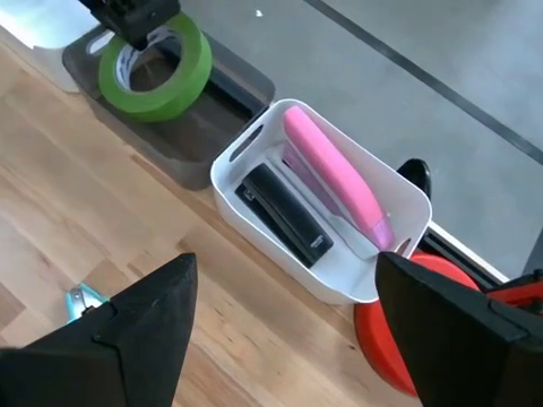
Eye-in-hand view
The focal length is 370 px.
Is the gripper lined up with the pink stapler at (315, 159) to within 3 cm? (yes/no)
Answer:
no
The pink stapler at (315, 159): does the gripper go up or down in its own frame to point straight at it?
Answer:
down
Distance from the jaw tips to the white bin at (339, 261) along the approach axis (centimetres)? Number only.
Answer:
26.0
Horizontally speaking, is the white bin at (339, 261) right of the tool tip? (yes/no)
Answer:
yes
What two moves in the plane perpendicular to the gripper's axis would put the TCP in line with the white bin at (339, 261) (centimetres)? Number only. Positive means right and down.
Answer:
(8.0, 14.5)
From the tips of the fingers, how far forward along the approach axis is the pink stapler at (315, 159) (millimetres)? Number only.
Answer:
269
